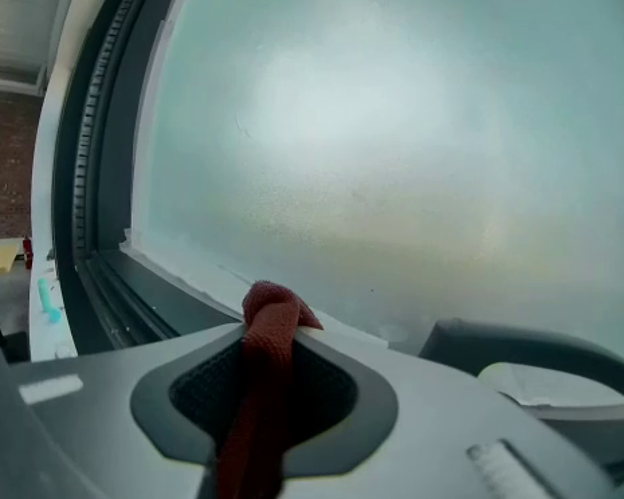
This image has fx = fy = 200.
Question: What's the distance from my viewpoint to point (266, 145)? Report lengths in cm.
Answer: That's 13.0 cm.

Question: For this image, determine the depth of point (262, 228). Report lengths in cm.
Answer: Around 14.1 cm.

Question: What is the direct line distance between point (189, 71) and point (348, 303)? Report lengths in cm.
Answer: That's roughly 28.2 cm.

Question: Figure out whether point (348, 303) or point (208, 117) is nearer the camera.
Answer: The nearer one is point (348, 303).

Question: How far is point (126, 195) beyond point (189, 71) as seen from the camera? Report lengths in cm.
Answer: 6.9 cm farther.

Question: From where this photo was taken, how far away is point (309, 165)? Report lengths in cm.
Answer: Roughly 12.1 cm from the viewpoint.

